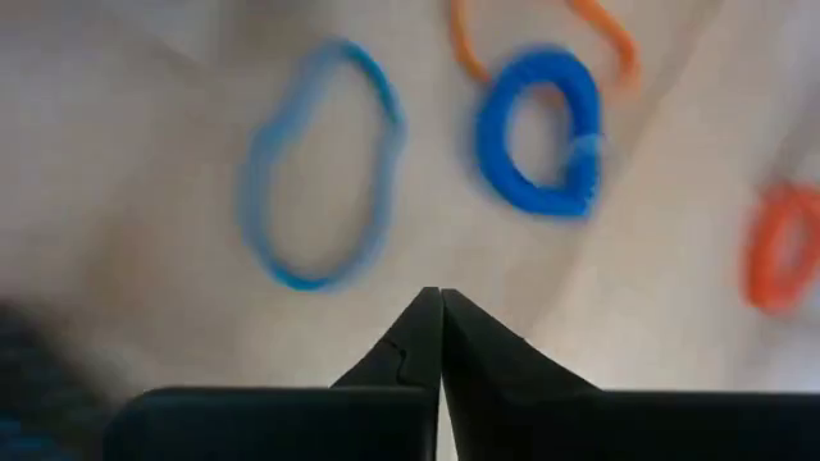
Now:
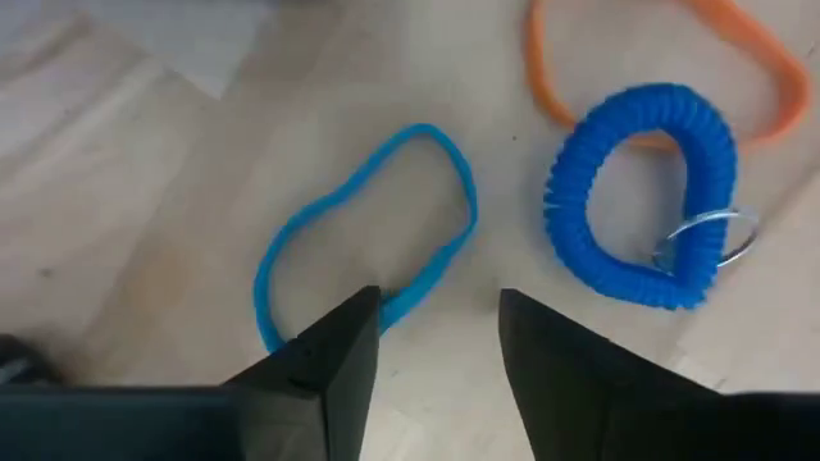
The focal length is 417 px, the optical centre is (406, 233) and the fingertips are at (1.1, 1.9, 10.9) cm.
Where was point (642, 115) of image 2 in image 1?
[539, 70]
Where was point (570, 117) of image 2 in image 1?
[488, 75]
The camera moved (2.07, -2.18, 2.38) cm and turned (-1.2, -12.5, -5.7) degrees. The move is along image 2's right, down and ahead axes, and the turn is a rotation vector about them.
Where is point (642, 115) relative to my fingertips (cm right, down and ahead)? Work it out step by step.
Same point in image 1: (539, 70)
Lens distortion: small
With the camera's turn undone = (539, 70) rotated by (1.2, 12.5, 5.7) degrees = (669, 62)
Shift in y = 62 - 115 = -53 px
Pixels from centre = 62 - 233 = -171 px
Depth = (focal length * move down - pixels from centre * move ahead) / shift = (417 * (-2.18) - (-171) * 2.38) / (-53) = (-909.06 - (-406.98)) / (-53) = -502.08 / (-53) = 9.5 cm
Right of the camera = (x - centre x) * depth / focal length = (642 - 406) * 9.5 / 417 = 5.4 cm
Down from the camera = (y - centre y) * depth / focal length = (115 - 233) * 9.5 / 417 = -2.7 cm
Offset = (right, down, depth) - fingertips = (5.4, -2.7, 9.5) - (1.1, 1.9, 10.9) = (4.3, -4.6, -1.4) cm
Between the fingers? no
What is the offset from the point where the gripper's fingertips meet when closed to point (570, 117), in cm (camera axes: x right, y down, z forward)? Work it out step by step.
Same point in image 1: (488, 75)
Lens distortion: small
With the camera's turn undone = (488, 75) rotated by (1.2, 12.5, 5.7) degrees = (607, 67)
Shift in y = 67 - 117 = -50 px
Pixels from centre = 67 - 233 = -166 px
Depth = (focal length * move down - pixels from centre * move ahead) / shift = (417 * (-2.18) - (-166) * 2.38) / (-50) = (-909.06 - (-395.08)) / (-50) = -513.98 / (-50) = 10.3 cm
Right of the camera = (x - centre x) * depth / focal length = (570 - 406) * 10.3 / 417 = 4.1 cm
Down from the camera = (y - centre y) * depth / focal length = (117 - 233) * 10.3 / 417 = -2.9 cm
Offset = (right, down, depth) - fingertips = (4.1, -2.9, 10.3) - (1.1, 1.9, 10.9) = (3.0, -4.8, -0.6) cm
Between the fingers? no
